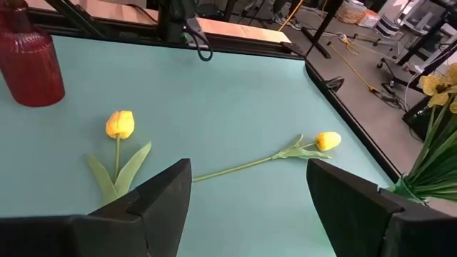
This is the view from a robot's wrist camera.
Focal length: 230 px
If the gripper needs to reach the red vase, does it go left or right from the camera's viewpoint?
left
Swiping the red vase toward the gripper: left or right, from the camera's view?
right
